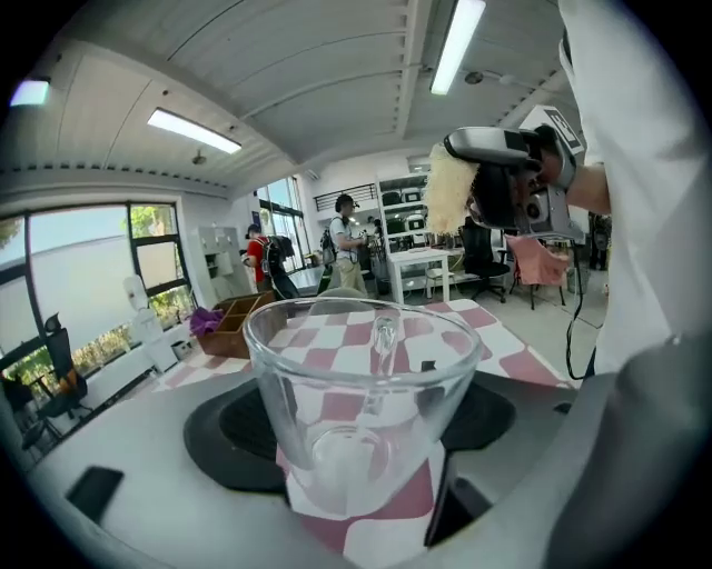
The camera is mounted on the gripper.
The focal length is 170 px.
which one is more distant the spot at column 253, row 257 or the spot at column 451, row 263
Answer: The spot at column 451, row 263.
Along the viewing direction, how far away is the spot at column 411, row 268?
Answer: 3.24 m.
I wonder if the spot at column 506, row 297 is further away from the camera than the spot at column 220, row 270. (yes/no)
Answer: No.
What's the z-distance of the spot at column 439, row 299 from the camera?
Answer: 2.31 m.
distance from camera to the spot at column 236, row 257?
Answer: 2.90 m.
